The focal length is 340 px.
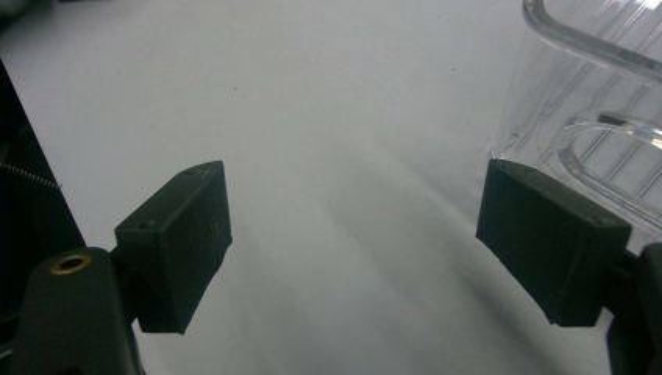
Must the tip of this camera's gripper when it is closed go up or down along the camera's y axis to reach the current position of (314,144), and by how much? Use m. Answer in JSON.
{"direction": "up", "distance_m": 0.026}

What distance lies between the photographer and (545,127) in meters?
0.129

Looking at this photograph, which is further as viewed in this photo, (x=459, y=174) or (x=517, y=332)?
(x=459, y=174)

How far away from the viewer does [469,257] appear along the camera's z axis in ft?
0.399

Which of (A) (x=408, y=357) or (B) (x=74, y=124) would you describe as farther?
(B) (x=74, y=124)

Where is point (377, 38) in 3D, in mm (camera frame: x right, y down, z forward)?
(23, -75, 170)

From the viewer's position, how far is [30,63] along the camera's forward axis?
0.256 meters

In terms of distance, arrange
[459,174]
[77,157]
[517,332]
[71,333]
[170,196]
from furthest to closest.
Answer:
1. [77,157]
2. [459,174]
3. [517,332]
4. [170,196]
5. [71,333]

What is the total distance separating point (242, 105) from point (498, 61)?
124 millimetres

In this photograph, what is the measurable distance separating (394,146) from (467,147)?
2.9 cm

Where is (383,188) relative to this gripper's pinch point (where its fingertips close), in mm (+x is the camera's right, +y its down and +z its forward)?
(13, -6, 28)

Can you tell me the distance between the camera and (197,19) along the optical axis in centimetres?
21.7

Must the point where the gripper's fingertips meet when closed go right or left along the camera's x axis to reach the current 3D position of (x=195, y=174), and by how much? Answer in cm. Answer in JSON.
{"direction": "left", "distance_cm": 4.5}

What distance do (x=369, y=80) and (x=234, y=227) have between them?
93mm

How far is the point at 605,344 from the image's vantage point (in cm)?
10.1

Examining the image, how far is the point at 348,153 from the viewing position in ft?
0.495

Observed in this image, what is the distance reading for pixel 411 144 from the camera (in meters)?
0.144

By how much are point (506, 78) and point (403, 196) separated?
6.6 cm

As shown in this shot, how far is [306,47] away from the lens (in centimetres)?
18.1

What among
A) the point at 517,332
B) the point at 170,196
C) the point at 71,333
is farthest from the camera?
the point at 517,332

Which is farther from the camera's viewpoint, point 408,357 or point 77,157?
point 77,157

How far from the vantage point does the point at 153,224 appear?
0.221 ft

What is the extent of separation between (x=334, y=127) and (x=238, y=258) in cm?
7.3

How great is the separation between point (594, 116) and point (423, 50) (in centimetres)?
7.4

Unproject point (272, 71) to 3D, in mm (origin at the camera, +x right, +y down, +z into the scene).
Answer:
(-31, -62, 182)

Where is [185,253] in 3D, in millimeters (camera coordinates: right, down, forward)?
(-32, 15, 75)

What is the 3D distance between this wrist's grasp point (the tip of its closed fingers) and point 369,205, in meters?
0.028
